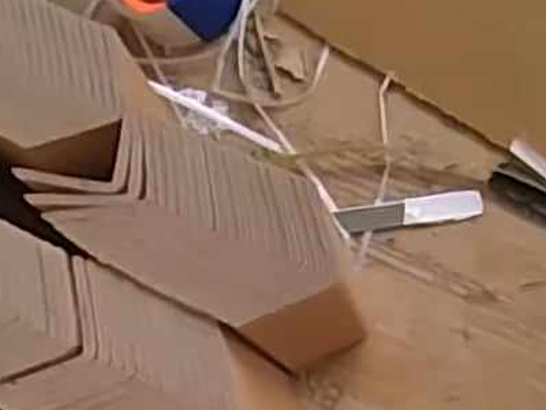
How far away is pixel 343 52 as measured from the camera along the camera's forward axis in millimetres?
683

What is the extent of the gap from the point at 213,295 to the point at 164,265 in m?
0.033

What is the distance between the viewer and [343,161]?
0.670 m

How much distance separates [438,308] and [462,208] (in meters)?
0.072

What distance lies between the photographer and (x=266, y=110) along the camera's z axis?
696 millimetres

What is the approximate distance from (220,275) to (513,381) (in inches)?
8.74

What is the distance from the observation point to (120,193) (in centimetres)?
52.9

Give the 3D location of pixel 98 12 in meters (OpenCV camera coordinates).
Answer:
(-0.129, -0.151, 0.768)

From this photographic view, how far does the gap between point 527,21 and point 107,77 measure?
277 mm

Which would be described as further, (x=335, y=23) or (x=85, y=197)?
(x=335, y=23)

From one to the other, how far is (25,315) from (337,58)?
294 millimetres

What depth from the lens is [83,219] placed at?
20.88 inches

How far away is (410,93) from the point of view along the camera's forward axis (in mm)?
661

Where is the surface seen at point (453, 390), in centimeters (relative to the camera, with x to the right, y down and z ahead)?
(12.2, 12.6, 59.8)

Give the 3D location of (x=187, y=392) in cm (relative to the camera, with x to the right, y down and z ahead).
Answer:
(-4.0, 9.6, 48.3)

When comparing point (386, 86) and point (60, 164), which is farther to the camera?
point (386, 86)

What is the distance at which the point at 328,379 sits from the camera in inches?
24.65

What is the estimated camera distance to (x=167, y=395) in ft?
1.591

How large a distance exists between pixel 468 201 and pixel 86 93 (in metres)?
0.254

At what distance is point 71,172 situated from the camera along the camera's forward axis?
541mm
